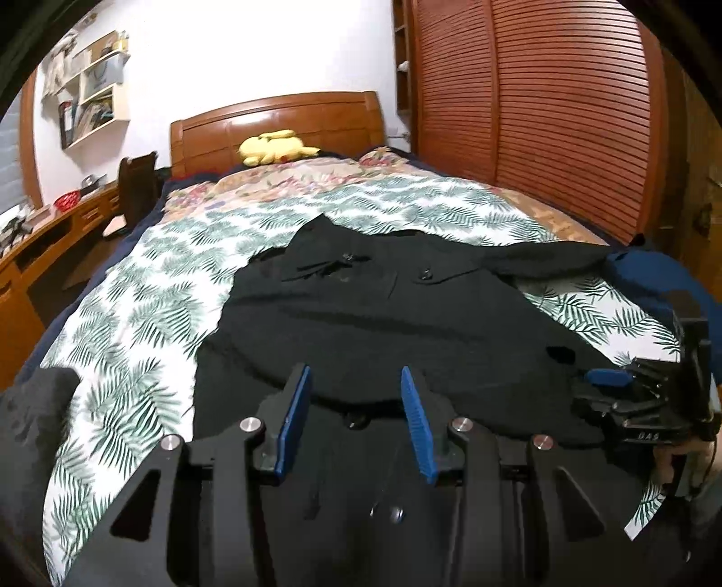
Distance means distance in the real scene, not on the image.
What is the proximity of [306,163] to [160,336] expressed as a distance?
4.247ft

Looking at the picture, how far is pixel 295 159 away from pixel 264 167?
0.198m

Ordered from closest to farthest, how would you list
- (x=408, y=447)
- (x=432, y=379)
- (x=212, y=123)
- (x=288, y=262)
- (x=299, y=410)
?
(x=299, y=410) → (x=408, y=447) → (x=432, y=379) → (x=288, y=262) → (x=212, y=123)

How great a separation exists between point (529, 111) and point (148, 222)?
5.155 feet

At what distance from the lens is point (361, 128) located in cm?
163.4

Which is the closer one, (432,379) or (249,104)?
(432,379)

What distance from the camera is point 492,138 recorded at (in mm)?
912

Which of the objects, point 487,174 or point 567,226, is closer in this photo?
point 567,226

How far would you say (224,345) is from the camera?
307 mm

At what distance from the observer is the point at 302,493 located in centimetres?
16.6

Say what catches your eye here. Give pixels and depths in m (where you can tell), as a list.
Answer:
- yellow plush toy [275, 147]: 1.377 m
- desk [45, 235]
- wooden headboard [280, 118]: 1.453 m
- large black coat [384, 316]: 0.358 m
- bed [136, 316]: 0.383 m

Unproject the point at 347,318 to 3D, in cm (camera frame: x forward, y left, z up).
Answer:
(35.7, 1.6, -2.4)

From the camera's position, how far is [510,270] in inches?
15.89

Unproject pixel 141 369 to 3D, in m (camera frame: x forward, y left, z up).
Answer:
(0.286, 0.299, -0.095)

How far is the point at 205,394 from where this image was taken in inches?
9.84

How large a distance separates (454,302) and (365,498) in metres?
0.289

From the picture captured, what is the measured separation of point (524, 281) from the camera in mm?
408

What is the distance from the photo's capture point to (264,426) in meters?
0.075
